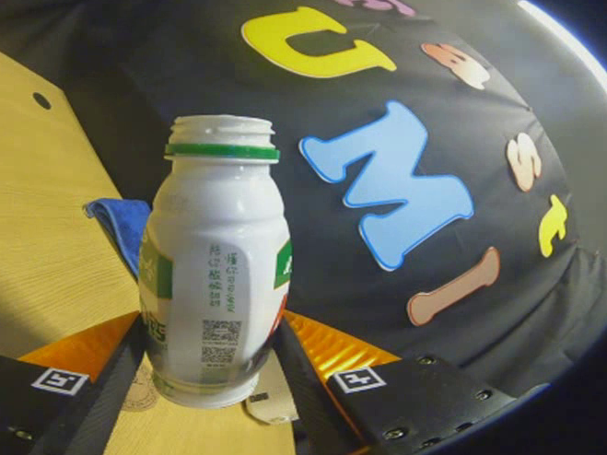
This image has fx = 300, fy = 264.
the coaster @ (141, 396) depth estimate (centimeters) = 21.0
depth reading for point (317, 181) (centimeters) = 54.0
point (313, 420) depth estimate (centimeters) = 8.1
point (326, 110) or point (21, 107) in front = point (21, 107)
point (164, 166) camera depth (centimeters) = 49.3
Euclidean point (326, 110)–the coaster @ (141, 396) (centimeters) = 58.2
